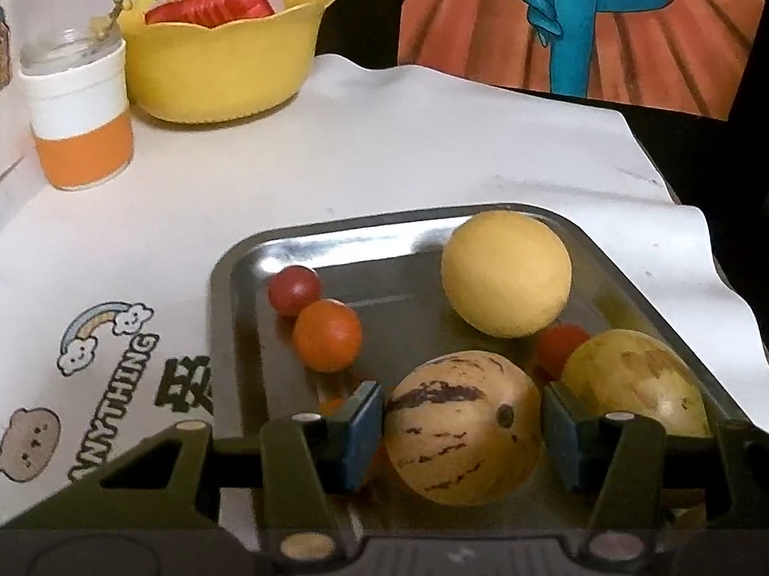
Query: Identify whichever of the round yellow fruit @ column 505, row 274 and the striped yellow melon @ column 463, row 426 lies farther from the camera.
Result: The round yellow fruit is more distant.
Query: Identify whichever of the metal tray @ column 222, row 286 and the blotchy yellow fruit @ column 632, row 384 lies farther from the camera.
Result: The metal tray is more distant.
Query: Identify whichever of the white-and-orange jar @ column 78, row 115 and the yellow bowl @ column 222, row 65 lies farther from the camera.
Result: The yellow bowl is more distant.
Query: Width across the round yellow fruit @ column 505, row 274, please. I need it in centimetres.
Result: 5.9 cm or so.
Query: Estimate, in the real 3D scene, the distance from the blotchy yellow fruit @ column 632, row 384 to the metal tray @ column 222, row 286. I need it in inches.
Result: ~7.3 in
